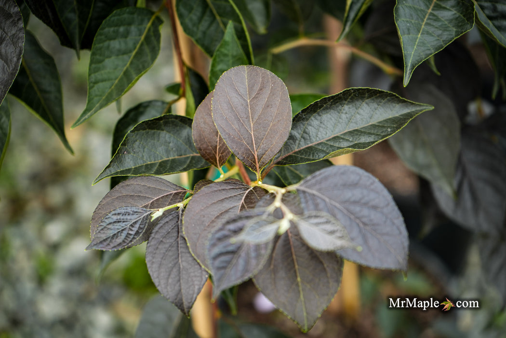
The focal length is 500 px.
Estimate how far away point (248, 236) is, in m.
0.226
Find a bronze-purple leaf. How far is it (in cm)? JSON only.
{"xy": [174, 263], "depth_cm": 26.0}
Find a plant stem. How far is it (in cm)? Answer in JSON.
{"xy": [338, 45], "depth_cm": 43.4}
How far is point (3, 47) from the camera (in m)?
0.280
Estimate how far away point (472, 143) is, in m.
0.457
